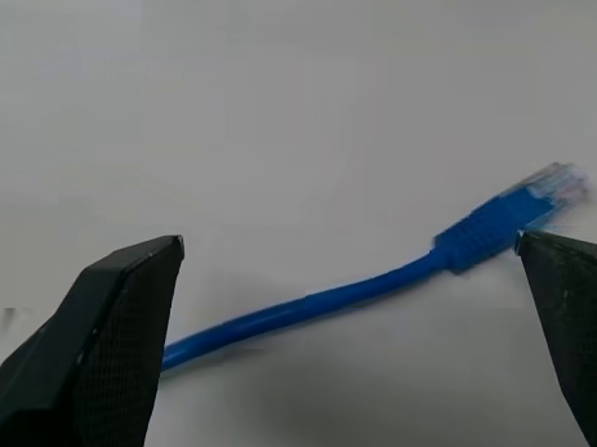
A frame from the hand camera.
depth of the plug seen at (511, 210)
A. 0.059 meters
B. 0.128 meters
B
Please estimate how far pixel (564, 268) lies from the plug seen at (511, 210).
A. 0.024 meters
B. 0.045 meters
B
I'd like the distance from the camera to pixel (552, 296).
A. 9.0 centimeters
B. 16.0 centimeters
A
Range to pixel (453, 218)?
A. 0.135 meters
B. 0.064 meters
A
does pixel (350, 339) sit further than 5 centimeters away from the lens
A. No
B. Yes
B
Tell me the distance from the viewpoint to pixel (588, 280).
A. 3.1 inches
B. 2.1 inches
A
